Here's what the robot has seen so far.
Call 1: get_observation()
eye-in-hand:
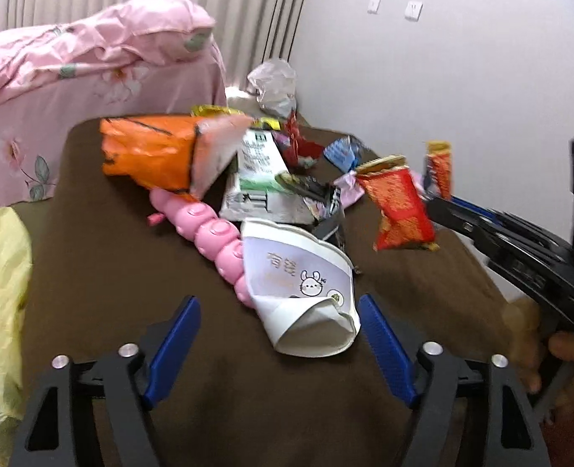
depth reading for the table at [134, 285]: 15.1 cm
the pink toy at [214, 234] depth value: 17.9 cm
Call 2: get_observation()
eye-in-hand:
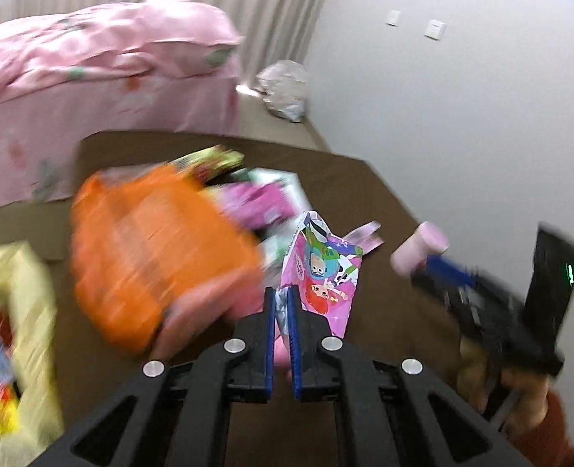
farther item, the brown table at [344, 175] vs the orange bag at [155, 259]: the brown table
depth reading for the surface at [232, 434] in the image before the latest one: 10.7 cm
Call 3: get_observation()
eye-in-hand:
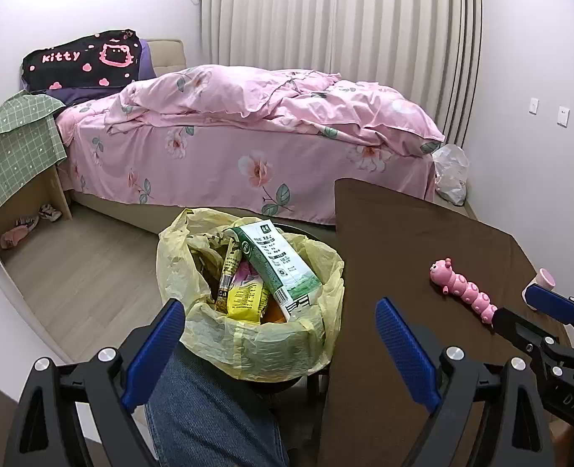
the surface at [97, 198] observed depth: 109.9 cm
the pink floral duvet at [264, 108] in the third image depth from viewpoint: 61.2 cm
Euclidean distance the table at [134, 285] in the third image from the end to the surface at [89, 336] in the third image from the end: 5.0 cm
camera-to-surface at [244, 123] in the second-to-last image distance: 151.3 cm
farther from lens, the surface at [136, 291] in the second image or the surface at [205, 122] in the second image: the surface at [205, 122] in the second image
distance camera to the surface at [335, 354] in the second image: 7.4 cm
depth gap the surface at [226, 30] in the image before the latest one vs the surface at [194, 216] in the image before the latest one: 9.3 cm
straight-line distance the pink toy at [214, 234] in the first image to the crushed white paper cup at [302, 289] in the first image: 7.4 cm
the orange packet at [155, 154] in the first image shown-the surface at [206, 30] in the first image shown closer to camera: the orange packet at [155, 154] in the first image shown
